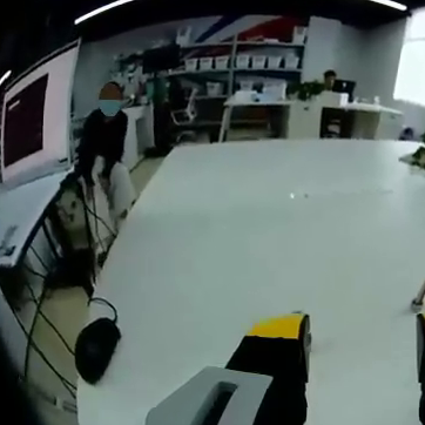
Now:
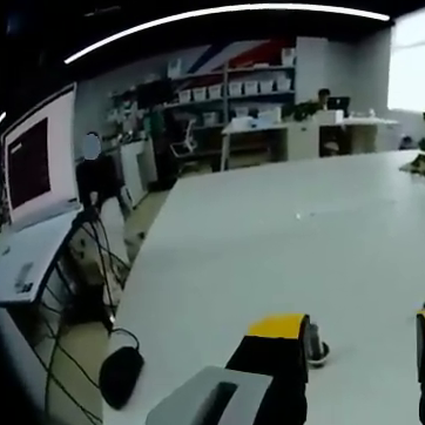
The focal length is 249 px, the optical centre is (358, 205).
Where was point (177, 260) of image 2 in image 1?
[166, 230]
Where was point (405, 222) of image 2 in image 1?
[401, 214]
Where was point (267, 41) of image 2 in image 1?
[279, 17]
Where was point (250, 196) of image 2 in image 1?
[246, 171]
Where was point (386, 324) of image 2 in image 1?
[374, 317]
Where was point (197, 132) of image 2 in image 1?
[199, 101]
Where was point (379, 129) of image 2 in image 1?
[382, 117]
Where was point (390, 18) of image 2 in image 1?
[407, 8]
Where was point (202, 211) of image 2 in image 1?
[196, 182]
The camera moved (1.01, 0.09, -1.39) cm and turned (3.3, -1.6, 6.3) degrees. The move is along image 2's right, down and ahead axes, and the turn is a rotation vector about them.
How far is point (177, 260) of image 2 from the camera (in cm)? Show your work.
In image 1: (166, 230)
Lens distortion: too large to triangulate
Depth by eye ≈ 43.3 cm
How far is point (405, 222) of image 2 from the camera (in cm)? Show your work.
In image 1: (401, 214)
Lens distortion: small
With the camera's turn undone = (401, 214) rotated by (-3.3, 1.6, -6.3) degrees = (410, 223)
Parallax in x = 410 - 405 = 5 px, too small to triangulate
Depth by eye ≈ 63.8 cm
